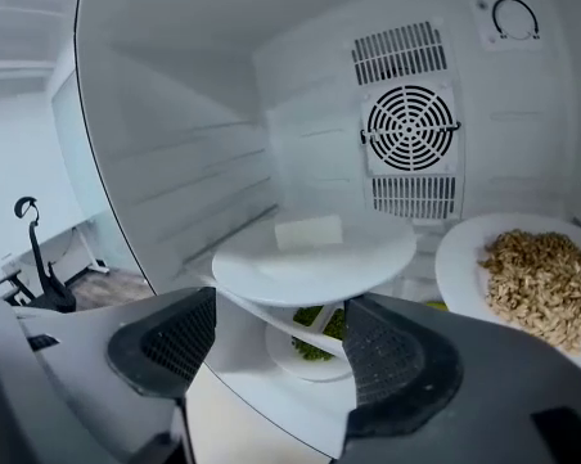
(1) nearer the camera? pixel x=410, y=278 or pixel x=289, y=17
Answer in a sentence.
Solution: It looks like pixel x=289, y=17 is nearer.
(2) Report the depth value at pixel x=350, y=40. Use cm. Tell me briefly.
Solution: 13.2 centimeters.
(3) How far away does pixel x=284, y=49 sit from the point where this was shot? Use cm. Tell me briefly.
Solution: Depth: 16.4 centimeters.
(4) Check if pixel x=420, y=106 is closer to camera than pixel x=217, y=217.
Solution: Yes.
